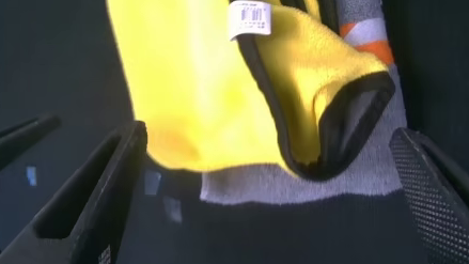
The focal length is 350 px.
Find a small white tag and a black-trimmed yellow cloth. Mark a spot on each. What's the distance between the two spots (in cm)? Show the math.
Small white tag: pixel (249, 13), depth ≈ 17.5 cm
Black-trimmed yellow cloth: pixel (276, 98), depth ≈ 18.1 cm
Gap across the image ≈ 4.5 cm
Depth gap = 18.1 − 17.5 = 0.6 cm
Straight-line distance = √(gap across the image² + depth gap²) = √(4.5² + 0.6²) = 4.5 cm
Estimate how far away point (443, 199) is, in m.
0.093
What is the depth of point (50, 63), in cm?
40.2
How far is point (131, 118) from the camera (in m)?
0.364
